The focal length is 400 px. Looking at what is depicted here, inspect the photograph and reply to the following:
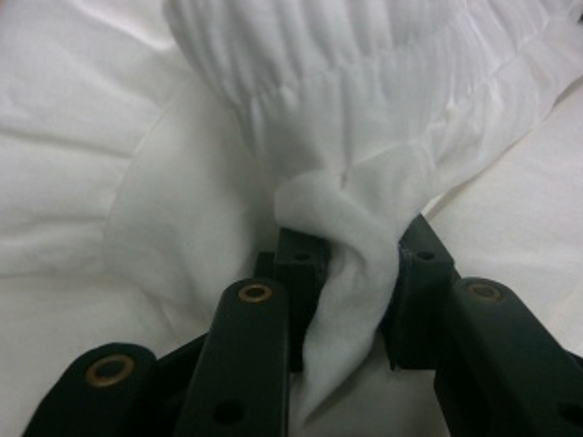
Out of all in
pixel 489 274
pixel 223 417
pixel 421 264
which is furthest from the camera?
pixel 489 274

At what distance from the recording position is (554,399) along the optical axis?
4.8 cm

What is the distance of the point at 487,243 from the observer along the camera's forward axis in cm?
11.8

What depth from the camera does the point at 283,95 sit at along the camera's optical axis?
0.09 meters

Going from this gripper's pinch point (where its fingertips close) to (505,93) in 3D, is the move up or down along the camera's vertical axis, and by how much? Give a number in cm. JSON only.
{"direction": "up", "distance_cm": 5.1}

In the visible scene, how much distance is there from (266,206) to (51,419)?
70 millimetres

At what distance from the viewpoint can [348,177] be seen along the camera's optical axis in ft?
0.30

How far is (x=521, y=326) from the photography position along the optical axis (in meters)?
0.06

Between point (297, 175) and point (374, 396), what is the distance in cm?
5.2

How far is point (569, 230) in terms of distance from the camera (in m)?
0.12

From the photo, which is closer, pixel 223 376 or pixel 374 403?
pixel 223 376

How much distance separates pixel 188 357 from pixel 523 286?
9.5 cm

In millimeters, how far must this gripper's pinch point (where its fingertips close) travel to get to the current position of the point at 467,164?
50

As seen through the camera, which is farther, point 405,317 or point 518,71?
point 518,71

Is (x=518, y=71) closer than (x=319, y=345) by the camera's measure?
No

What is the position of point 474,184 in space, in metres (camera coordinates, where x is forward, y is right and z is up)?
(0.127, 0.060, 0.011)

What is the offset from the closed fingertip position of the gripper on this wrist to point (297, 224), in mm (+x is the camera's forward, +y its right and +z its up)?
(-22, -13, 6)

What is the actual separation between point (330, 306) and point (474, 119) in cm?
8.5

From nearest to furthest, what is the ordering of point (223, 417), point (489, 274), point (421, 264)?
point (223, 417) → point (421, 264) → point (489, 274)

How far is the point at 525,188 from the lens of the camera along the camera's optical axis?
124 mm

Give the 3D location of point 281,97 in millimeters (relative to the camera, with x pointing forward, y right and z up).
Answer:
(86, -2, 26)

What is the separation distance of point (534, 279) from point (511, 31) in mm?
93

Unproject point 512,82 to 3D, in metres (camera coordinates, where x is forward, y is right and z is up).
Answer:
(0.138, 0.080, 0.049)

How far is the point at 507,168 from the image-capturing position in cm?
12.9

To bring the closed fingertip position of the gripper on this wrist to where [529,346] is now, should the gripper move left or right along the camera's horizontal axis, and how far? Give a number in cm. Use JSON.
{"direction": "right", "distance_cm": 2.0}

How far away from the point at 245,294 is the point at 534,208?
0.323 ft

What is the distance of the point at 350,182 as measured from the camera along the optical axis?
9.0 centimetres
